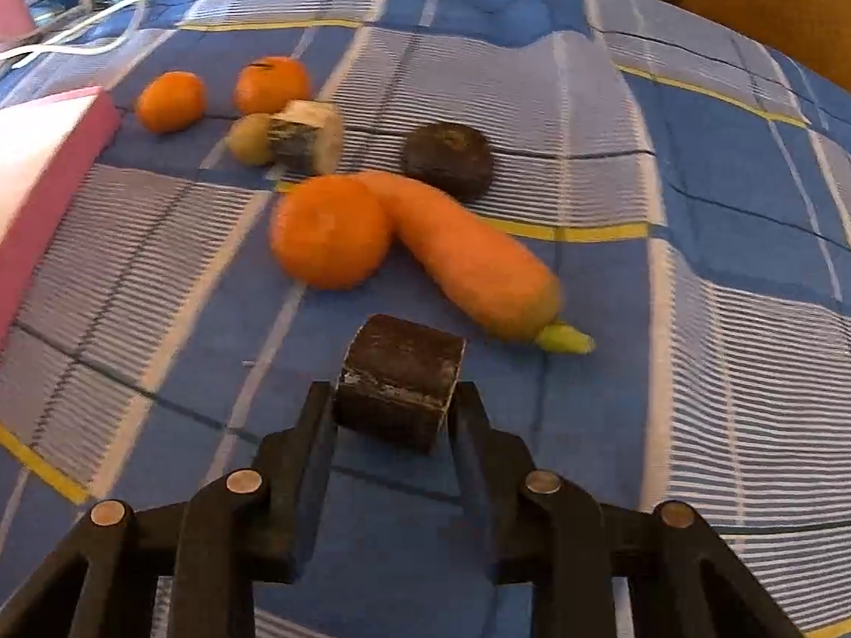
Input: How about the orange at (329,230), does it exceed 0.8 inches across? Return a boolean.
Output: True
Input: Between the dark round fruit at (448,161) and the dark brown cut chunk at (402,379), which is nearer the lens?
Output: The dark brown cut chunk
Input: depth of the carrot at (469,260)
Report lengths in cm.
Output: 14.6 centimetres
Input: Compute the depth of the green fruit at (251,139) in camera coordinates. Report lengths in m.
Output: 0.199 metres
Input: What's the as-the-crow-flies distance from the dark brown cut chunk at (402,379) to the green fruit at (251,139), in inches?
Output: 5.6 inches
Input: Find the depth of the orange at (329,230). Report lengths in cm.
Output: 15.0 centimetres
